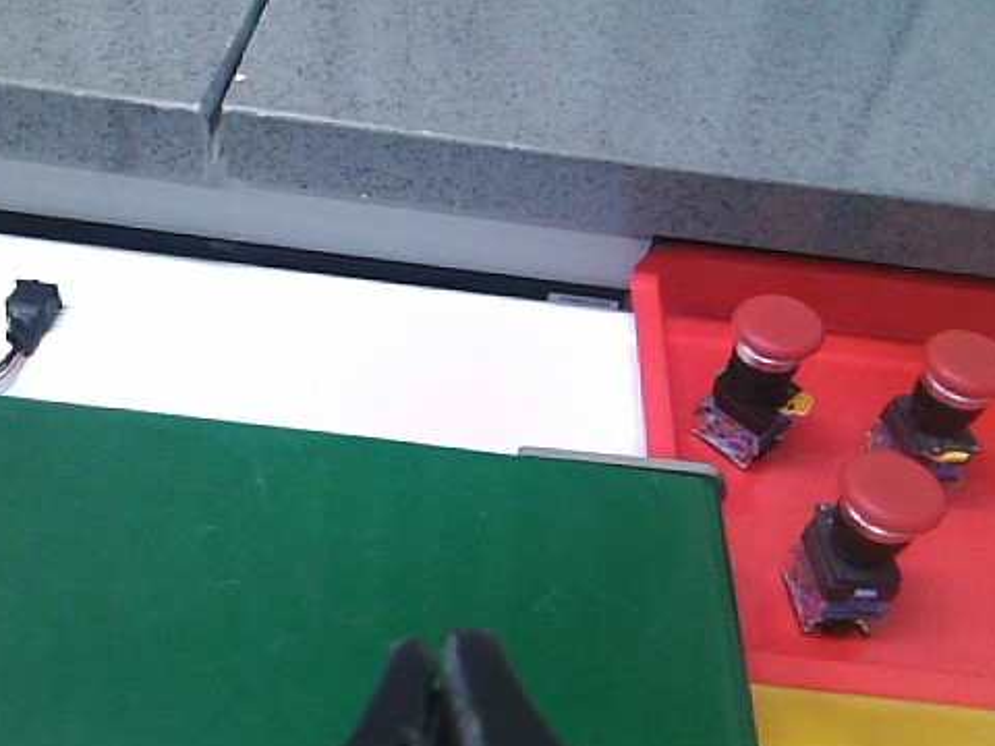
Input: Could the gripper sweep through the whole right half of the photo and hit the domed red button @ (778,328)?
Output: Yes.
Input: If the domed red button @ (778,328) were pushed to the left in the image, would it end up nearer the photo's centre?
Output: Yes.
